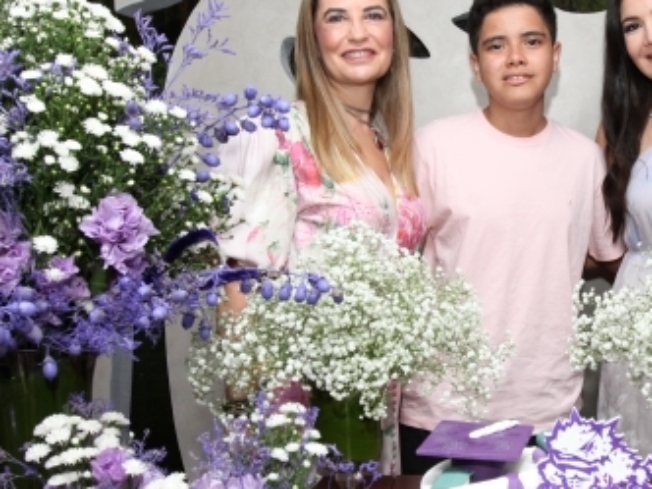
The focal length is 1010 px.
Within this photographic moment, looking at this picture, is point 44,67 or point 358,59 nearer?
point 44,67

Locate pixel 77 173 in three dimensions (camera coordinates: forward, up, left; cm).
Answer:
(166, 11, 37)

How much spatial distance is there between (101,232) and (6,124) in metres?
0.21

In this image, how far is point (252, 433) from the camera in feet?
4.86

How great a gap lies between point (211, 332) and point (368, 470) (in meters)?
0.61

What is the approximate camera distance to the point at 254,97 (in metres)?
1.75

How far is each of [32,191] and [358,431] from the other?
77cm

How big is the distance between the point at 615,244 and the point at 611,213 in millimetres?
103

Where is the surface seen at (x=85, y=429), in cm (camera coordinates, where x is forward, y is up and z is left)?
(152, -27, 34)

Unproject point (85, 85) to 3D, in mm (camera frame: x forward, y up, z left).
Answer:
(1593, 232, 344)

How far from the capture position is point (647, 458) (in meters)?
1.52

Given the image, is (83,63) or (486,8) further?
(486,8)

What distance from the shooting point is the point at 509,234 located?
2750 millimetres

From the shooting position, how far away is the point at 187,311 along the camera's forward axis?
66.5 inches

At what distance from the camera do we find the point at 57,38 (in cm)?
175

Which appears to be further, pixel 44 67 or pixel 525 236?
pixel 525 236

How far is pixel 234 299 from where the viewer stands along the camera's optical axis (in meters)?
2.62

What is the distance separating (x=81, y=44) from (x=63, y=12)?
6 cm

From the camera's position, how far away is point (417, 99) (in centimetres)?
332

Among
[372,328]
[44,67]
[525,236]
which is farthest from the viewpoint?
[525,236]

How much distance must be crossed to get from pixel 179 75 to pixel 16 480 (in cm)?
203

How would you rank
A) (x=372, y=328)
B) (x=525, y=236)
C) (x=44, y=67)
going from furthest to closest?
(x=525, y=236)
(x=372, y=328)
(x=44, y=67)

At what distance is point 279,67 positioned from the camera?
338cm
